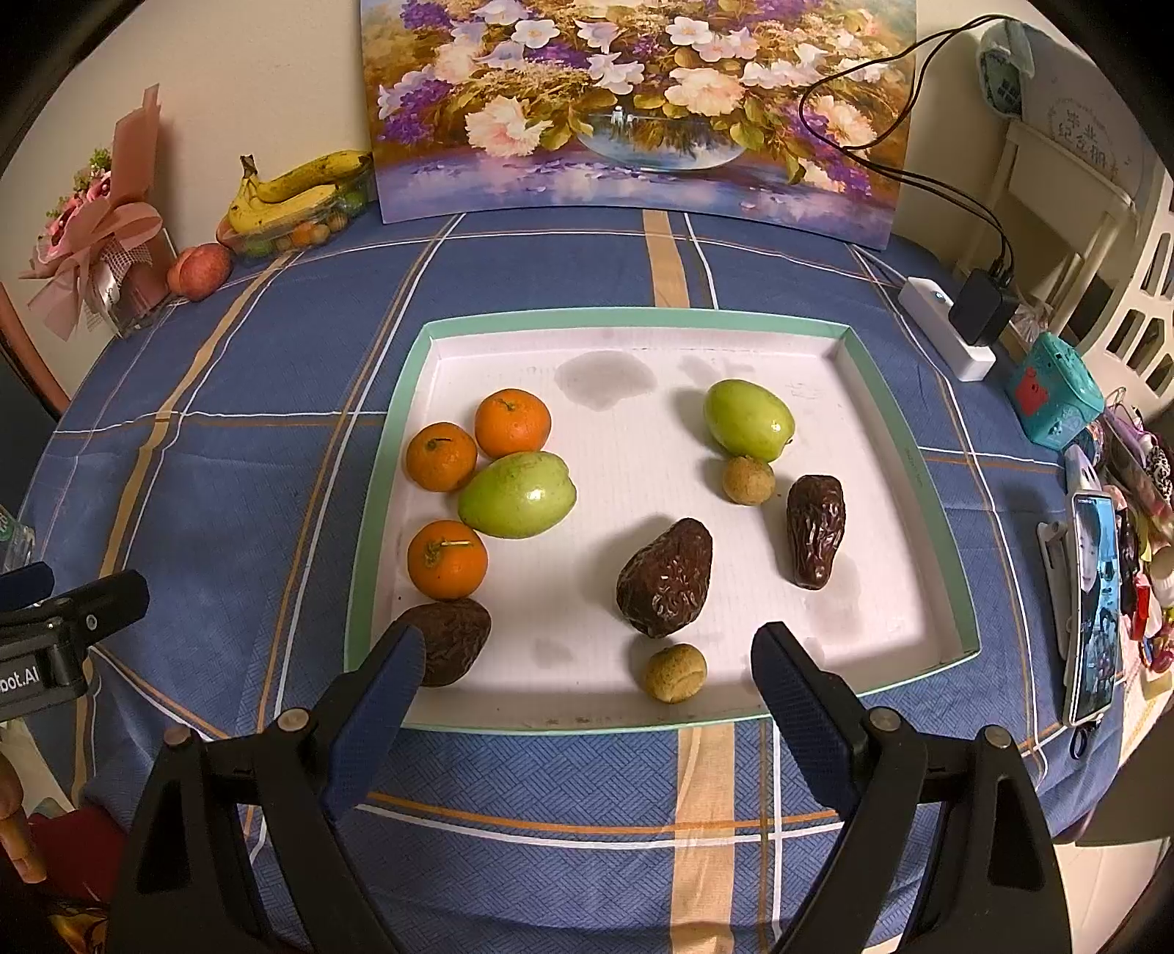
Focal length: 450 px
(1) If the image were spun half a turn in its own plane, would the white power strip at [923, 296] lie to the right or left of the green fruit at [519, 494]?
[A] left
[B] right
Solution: [A] left
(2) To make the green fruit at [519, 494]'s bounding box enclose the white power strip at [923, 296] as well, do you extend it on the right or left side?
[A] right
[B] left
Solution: [A] right
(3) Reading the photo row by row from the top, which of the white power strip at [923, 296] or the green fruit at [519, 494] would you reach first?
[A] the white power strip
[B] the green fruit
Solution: [A] the white power strip
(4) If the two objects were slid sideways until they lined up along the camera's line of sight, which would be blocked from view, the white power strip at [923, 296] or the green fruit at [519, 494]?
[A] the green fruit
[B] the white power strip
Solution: [B] the white power strip
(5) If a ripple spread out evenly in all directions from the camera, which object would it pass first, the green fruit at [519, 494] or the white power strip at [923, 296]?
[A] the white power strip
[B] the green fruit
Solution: [B] the green fruit
